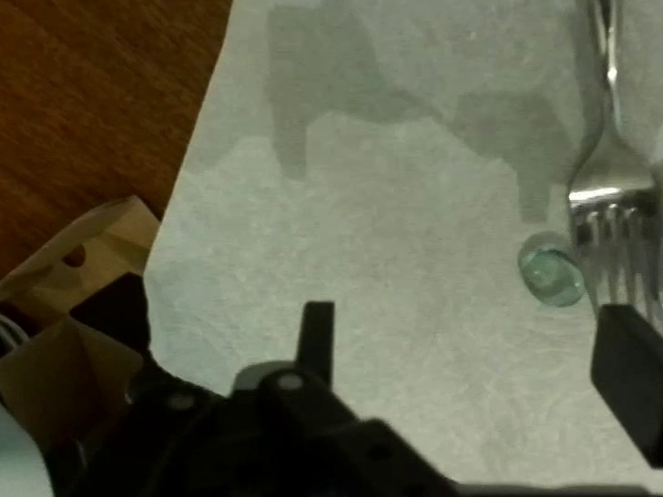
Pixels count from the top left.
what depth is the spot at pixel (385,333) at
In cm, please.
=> 24.5 centimeters.
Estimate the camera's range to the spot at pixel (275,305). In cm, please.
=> 24.7 centimeters.
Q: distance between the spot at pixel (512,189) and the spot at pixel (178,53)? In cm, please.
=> 12.3 centimeters.
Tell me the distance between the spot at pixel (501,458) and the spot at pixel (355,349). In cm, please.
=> 6.8 centimeters.
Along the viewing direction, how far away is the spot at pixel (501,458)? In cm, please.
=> 24.8 centimeters.
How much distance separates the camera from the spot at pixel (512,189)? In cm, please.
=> 21.6 centimeters.
